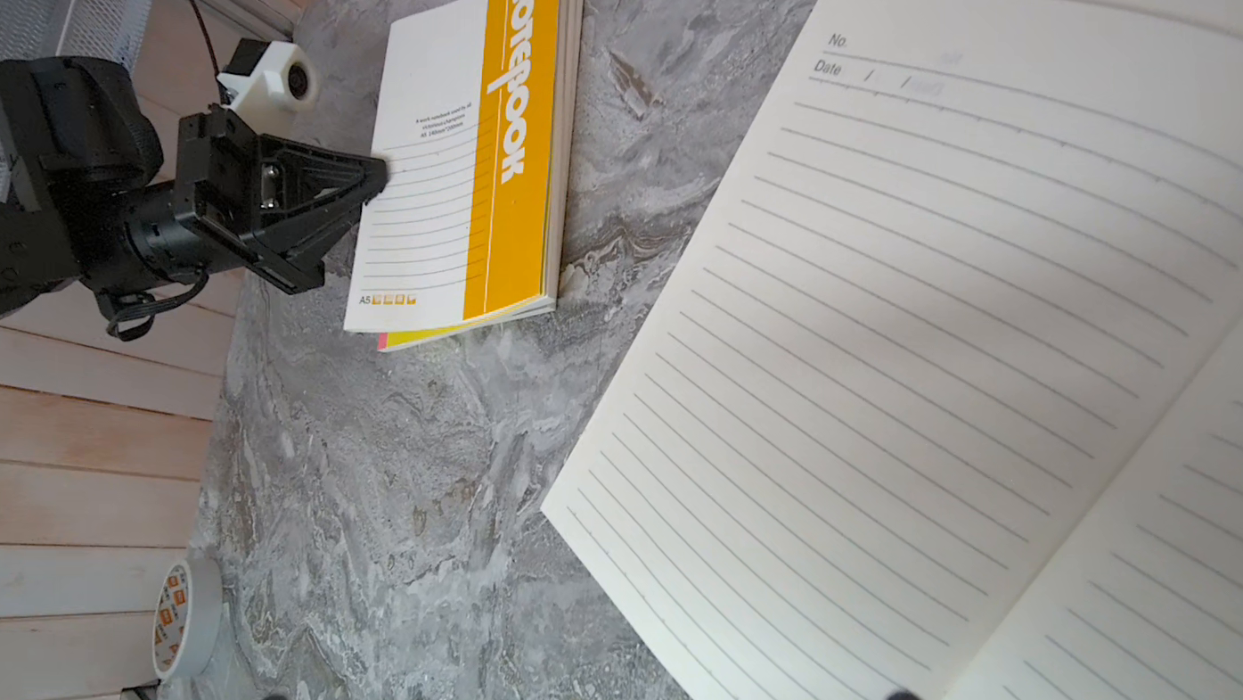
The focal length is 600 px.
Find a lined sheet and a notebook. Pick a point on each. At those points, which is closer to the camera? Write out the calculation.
Lined sheet: pixel (997, 225), depth ≈ 18.3 cm
Notebook: pixel (457, 254), depth ≈ 33.6 cm
Compare the depths: 18.3 < 33.6
Closer to the camera: lined sheet
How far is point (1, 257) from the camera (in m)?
0.31
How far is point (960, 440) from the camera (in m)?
0.18
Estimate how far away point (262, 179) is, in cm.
33.9
